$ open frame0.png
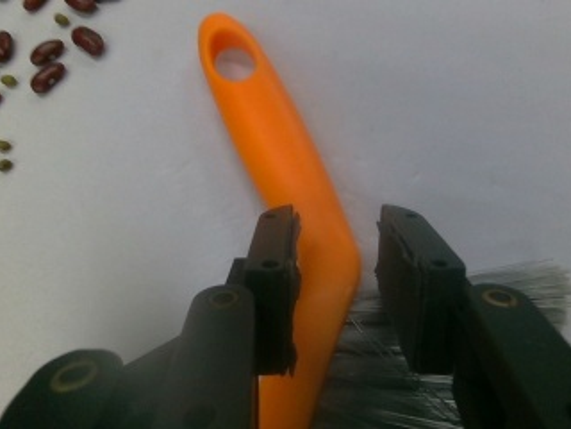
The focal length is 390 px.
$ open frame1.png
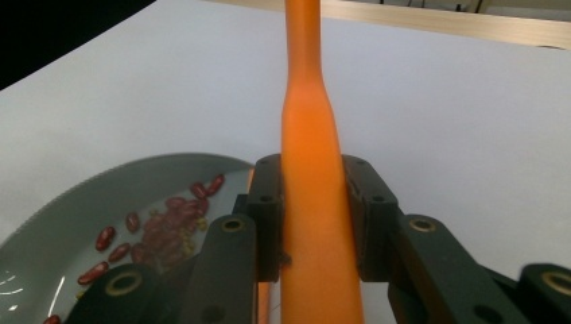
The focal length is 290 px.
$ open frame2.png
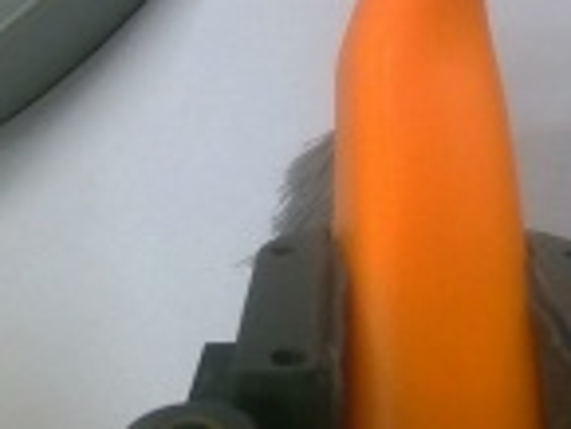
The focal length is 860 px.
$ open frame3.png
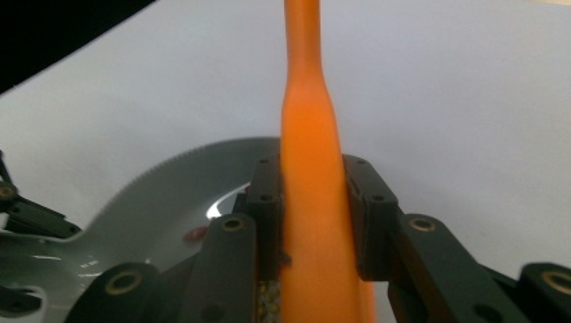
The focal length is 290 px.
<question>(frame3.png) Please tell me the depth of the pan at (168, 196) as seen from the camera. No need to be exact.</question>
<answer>0.18 m</answer>
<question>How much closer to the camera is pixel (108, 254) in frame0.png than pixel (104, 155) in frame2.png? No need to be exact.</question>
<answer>0.10 m</answer>
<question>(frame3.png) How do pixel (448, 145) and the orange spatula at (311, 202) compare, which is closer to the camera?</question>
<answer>the orange spatula at (311, 202)</answer>
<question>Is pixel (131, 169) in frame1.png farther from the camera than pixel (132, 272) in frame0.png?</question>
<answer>yes</answer>
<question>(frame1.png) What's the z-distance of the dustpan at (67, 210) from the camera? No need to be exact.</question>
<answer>0.19 m</answer>
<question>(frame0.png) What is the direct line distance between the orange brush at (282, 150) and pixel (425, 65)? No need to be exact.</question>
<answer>0.08 m</answer>
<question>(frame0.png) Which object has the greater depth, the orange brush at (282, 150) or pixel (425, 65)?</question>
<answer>pixel (425, 65)</answer>
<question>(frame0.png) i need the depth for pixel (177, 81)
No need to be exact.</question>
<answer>0.16 m</answer>
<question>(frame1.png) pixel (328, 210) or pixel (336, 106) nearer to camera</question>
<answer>pixel (328, 210)</answer>
